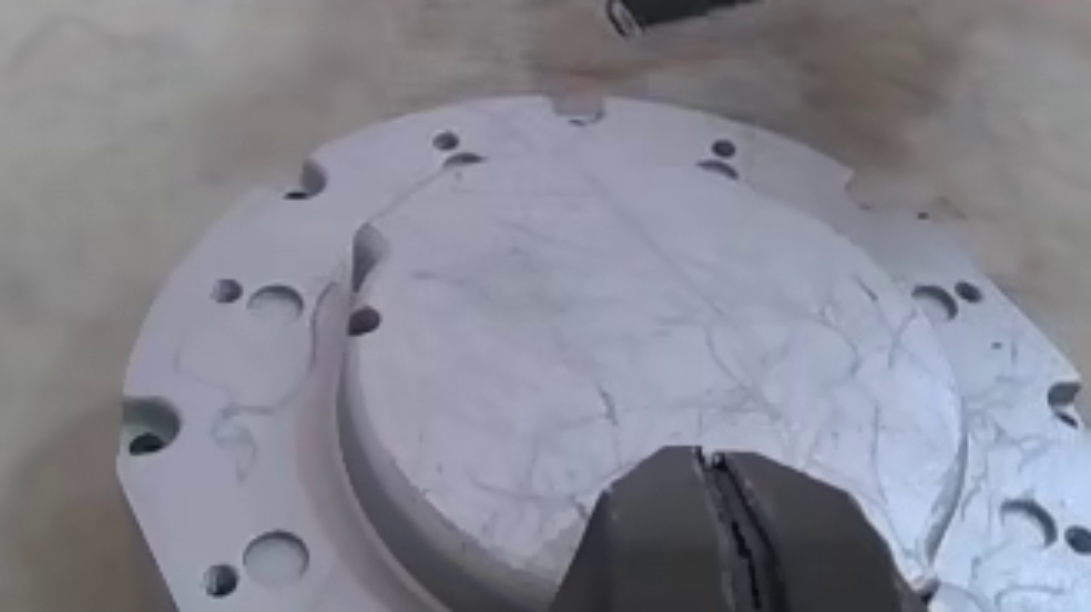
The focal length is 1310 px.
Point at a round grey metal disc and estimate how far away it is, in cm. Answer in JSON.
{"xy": [407, 360], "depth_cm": 11.2}
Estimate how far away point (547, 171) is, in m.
0.13
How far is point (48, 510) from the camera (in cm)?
14.1
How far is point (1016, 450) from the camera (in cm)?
12.6
